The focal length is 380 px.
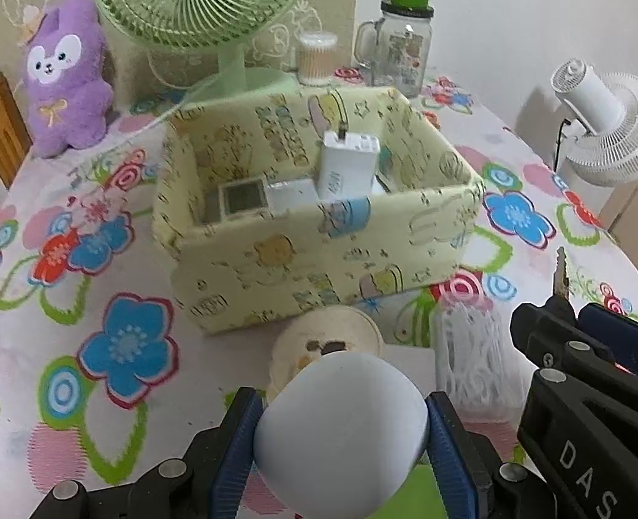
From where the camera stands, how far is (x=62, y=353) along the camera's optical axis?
242 mm

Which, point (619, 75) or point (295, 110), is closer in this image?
point (295, 110)

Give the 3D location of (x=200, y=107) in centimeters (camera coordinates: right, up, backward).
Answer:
(-9.6, 12.4, -27.7)

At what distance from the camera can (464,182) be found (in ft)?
0.752

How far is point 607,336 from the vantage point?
0.397 ft

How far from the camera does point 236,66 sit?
0.436 m

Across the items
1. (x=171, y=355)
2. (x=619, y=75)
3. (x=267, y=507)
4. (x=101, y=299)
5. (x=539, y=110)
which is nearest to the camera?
(x=267, y=507)

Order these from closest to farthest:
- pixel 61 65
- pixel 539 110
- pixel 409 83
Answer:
pixel 61 65, pixel 409 83, pixel 539 110

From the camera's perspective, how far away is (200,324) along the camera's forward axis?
0.239 metres

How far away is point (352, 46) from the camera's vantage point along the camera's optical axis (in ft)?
1.862

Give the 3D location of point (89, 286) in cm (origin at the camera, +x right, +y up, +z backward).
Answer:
(-20.0, -1.9, -28.5)

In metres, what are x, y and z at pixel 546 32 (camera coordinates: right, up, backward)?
(0.479, 0.514, -0.603)

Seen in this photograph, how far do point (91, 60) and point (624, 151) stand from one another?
912 millimetres

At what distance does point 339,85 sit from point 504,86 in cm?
43.0

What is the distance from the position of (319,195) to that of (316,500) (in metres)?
0.284

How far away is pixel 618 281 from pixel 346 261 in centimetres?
29.6

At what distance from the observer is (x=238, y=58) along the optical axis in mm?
428

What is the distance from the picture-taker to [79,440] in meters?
0.200

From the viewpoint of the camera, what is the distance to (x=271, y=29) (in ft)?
1.680

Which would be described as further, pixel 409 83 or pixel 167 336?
pixel 409 83

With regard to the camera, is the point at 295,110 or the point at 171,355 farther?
the point at 295,110

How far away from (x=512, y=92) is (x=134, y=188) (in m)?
0.781

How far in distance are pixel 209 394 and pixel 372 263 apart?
0.136 metres
